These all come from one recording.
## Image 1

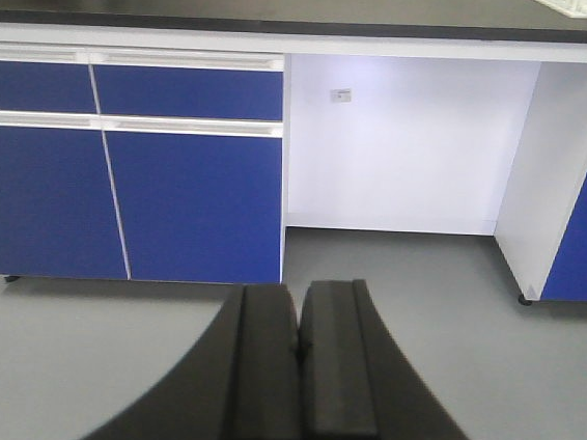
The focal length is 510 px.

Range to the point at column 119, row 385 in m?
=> Close to 1.14 metres.
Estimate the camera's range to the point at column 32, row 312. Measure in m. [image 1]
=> Roughly 1.30 metres from the viewpoint.
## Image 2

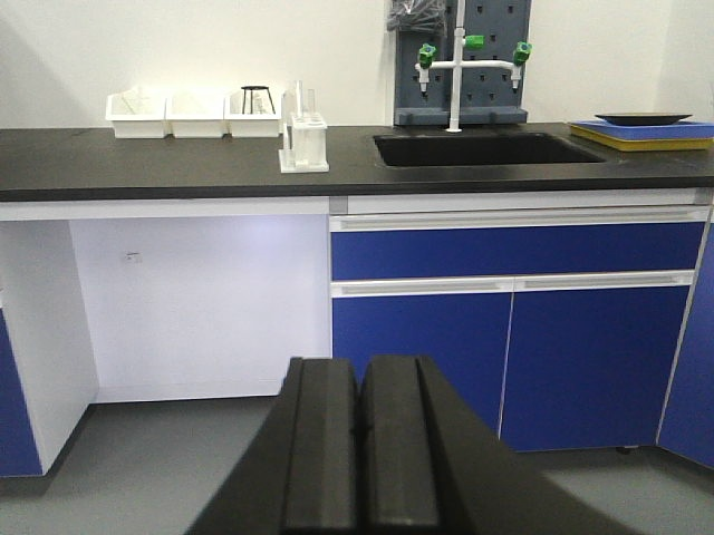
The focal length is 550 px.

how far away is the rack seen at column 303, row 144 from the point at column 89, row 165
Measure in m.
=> About 0.48 metres, straight-line.
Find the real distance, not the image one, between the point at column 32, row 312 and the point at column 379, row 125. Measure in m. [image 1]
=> Roughly 1.02 metres.
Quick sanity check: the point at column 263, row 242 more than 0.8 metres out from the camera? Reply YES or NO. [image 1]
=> YES
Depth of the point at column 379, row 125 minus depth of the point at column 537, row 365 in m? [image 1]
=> Around 0.22 metres deeper.
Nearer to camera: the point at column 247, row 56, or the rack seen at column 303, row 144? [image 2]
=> That's the rack seen at column 303, row 144.
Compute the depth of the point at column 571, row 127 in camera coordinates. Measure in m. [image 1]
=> 1.16 metres or so.
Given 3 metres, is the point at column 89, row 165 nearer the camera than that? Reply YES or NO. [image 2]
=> YES
